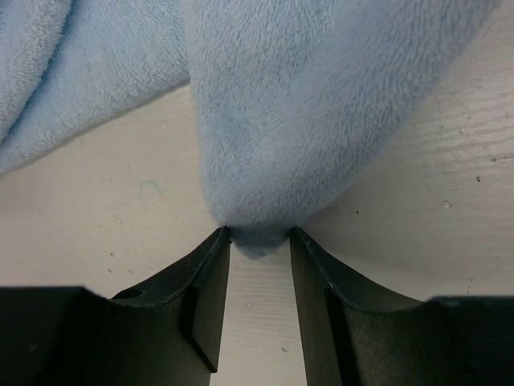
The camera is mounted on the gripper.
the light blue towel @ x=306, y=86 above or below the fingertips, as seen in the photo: above
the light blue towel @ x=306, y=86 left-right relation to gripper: right
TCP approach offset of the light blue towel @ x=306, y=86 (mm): 25
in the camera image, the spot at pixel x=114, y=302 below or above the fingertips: below
